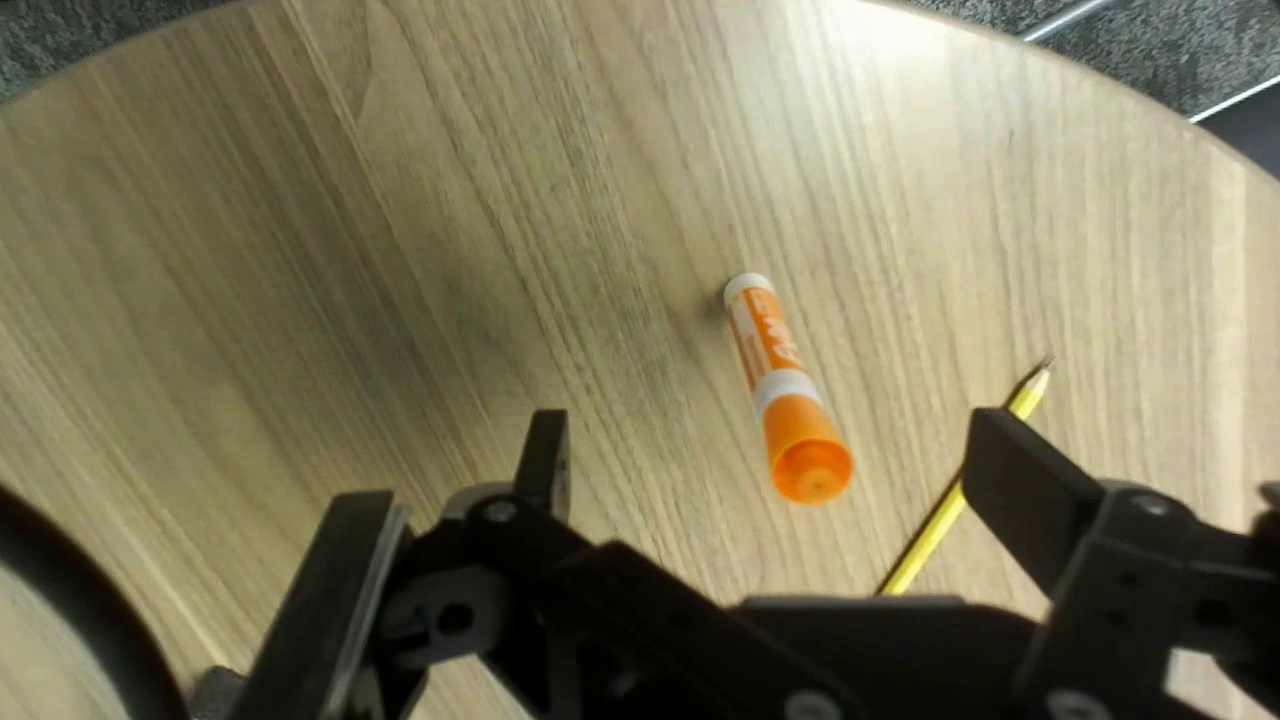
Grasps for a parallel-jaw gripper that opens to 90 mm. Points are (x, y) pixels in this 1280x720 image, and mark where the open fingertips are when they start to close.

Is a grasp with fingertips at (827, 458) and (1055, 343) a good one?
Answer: No

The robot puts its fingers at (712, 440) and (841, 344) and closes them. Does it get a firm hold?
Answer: Yes

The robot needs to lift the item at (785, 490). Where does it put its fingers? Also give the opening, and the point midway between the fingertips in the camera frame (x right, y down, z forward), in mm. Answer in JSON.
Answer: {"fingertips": [[719, 485], [863, 325]], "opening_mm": 57, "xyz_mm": [37, 12, 188]}

